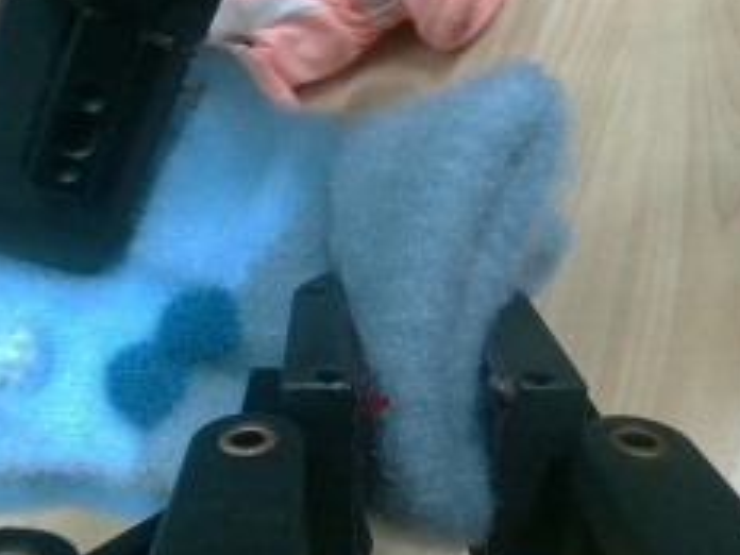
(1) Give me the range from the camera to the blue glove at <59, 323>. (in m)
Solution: 0.096 m
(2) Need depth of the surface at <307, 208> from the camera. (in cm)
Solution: 10.4 cm
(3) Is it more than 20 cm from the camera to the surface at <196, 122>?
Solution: no
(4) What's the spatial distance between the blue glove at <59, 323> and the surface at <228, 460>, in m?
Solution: 0.046 m
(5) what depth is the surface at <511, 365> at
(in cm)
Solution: 7.9 cm
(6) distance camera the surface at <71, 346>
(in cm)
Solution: 9.6 cm
